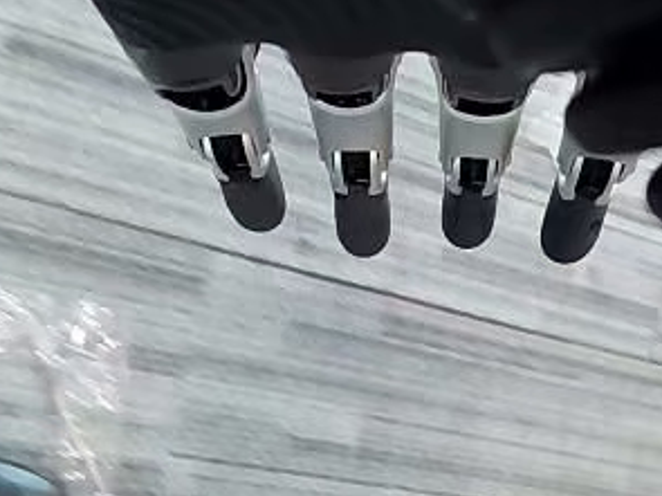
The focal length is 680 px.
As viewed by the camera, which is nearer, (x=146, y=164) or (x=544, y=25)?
(x=544, y=25)

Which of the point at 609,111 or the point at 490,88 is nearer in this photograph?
the point at 609,111

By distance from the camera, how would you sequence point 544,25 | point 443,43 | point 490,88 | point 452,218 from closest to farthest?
point 544,25, point 443,43, point 490,88, point 452,218

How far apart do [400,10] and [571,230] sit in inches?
4.57

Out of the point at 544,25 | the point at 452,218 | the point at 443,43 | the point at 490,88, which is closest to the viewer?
the point at 544,25

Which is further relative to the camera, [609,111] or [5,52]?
[5,52]

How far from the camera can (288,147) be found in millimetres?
624

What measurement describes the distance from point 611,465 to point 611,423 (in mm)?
46

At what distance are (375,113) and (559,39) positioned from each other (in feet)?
0.306

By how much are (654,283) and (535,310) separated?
15.2cm

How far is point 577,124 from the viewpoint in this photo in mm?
69

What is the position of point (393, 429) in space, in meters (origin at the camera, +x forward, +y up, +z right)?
(0.611, -0.168, 0.056)

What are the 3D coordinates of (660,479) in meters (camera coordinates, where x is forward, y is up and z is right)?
(0.663, -0.252, 0.356)

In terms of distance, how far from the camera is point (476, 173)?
0.169 metres

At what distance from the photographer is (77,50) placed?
23.87 inches

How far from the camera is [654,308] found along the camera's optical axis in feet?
2.240

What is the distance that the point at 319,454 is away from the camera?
595mm

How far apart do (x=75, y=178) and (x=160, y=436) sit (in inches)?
8.41

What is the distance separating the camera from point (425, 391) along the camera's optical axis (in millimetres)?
621

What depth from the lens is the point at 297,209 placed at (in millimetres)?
619

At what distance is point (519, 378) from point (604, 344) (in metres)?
0.107

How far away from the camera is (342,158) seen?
0.169 meters

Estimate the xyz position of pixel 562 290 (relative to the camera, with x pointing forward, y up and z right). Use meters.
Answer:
(0.662, -0.042, 0.235)
